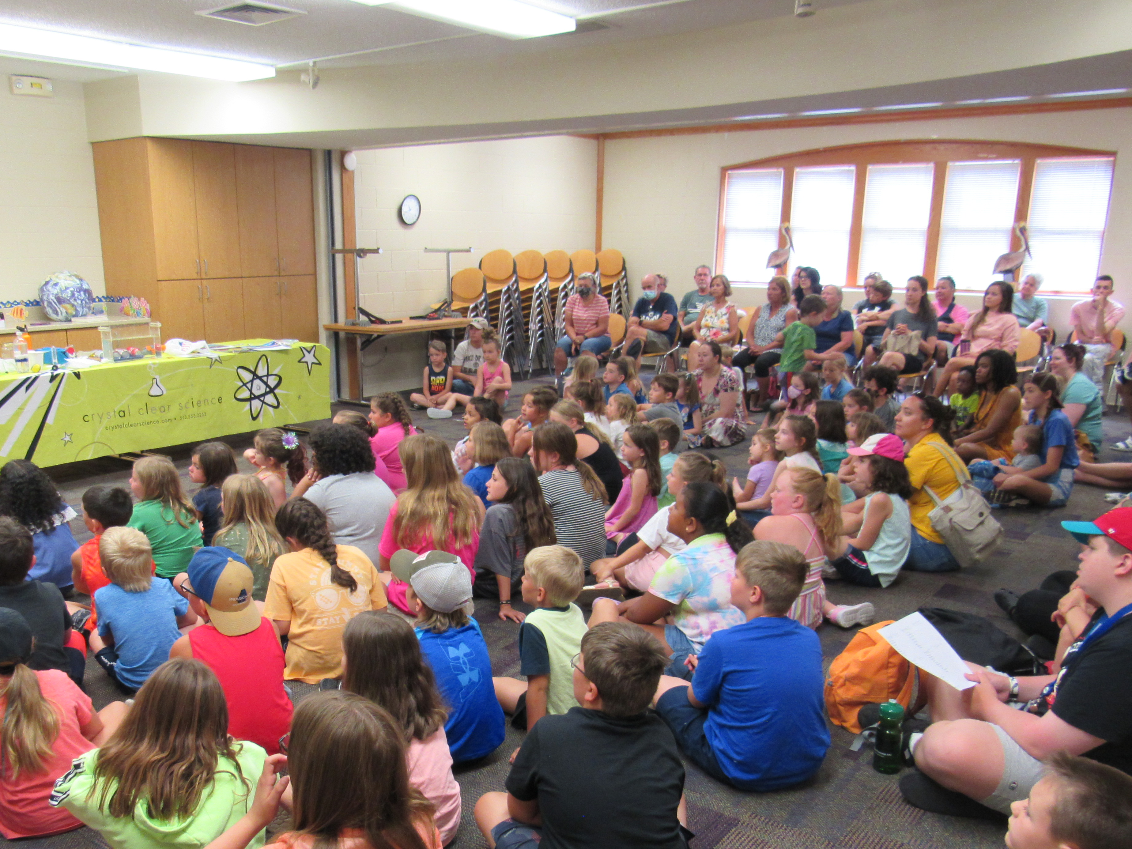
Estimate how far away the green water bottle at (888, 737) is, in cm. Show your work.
Opposite edges: (889, 700), (889, 774)
True size: about 23.0 cm
Apparent size = 774 - 700 = 74 px
Focal length: about 930 px
Distance from the camera = focal length * true size / apparent size = 930 * 23.0 / 74 = 289.1 cm
